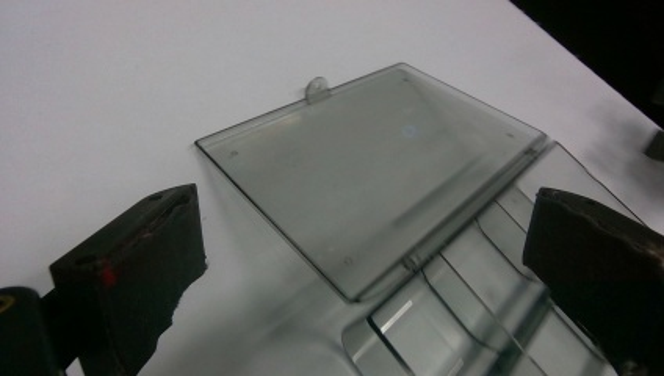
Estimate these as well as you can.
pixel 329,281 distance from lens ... 174 mm.
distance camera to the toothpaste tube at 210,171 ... No toothpaste tube in view.
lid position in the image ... 376,168
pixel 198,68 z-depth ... 222 mm.
